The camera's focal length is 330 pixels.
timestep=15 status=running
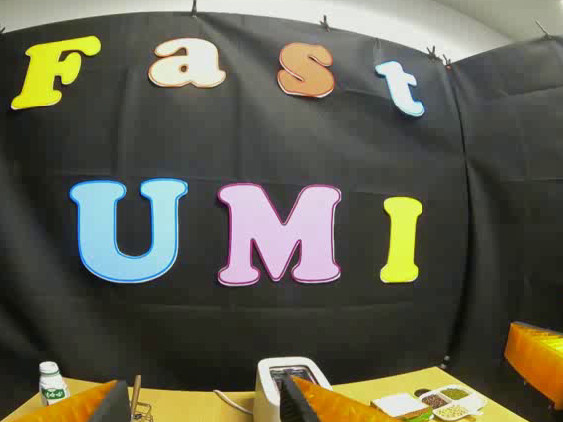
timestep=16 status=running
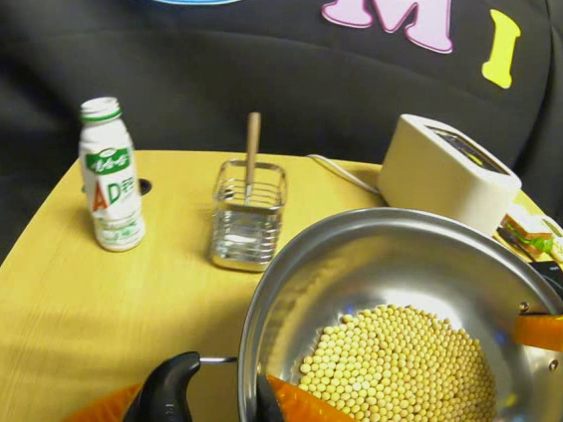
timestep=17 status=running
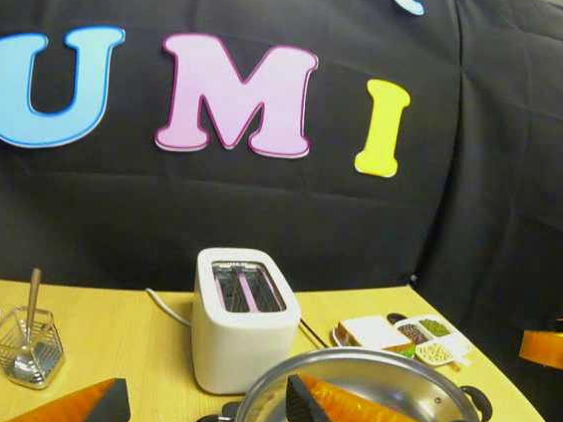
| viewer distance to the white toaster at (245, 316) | 35.1 centimetres. |
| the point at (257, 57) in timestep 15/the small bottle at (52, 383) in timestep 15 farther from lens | The point at (257, 57) in timestep 15. |
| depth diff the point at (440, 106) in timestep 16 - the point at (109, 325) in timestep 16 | 49.1 centimetres. |
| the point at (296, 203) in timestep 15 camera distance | 91.6 centimetres. |
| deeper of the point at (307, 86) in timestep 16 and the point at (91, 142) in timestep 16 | The point at (307, 86) in timestep 16. |
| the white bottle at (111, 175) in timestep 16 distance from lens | 28.4 centimetres. |
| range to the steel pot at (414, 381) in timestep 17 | 30.9 centimetres. |
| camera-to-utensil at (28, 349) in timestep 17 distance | 27.6 centimetres. |
